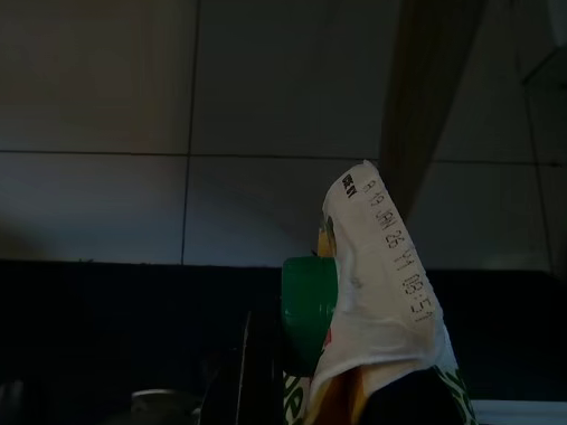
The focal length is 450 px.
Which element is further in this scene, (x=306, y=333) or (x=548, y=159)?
(x=548, y=159)

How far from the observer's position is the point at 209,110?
0.742 meters

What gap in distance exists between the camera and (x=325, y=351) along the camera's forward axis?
0.073m

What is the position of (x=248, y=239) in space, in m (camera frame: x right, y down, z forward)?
(-0.053, 0.042, 0.689)

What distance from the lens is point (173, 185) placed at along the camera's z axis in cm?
70.7

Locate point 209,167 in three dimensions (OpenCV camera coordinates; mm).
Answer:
(-117, -72, 717)

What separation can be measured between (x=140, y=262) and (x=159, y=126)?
0.223 meters

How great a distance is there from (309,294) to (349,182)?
0.023 m

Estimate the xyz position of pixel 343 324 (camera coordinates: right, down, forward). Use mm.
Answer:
(10, 18, 73)

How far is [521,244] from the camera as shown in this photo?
2.292 ft

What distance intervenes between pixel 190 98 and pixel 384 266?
0.720 meters

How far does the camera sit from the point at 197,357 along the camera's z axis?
25.10 inches

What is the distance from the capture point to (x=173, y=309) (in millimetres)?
656

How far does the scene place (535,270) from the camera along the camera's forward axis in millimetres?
688

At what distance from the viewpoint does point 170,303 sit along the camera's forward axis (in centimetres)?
65.8

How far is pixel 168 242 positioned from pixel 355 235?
2.071ft

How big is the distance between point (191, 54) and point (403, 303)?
2.545 ft

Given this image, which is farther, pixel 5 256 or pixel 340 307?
pixel 5 256

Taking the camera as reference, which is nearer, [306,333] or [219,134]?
[306,333]

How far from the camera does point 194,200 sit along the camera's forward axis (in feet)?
2.301

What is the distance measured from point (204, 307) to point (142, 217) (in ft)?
0.553
